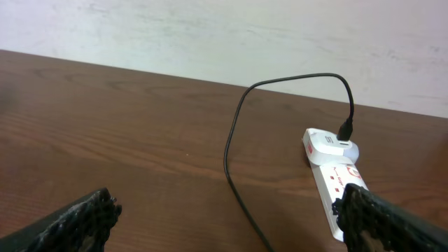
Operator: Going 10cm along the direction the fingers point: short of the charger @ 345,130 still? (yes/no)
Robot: yes
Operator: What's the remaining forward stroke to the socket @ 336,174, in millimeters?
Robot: 192mm
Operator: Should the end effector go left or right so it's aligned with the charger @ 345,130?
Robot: right
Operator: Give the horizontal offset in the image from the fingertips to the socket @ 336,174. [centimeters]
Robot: 16.1cm to the right
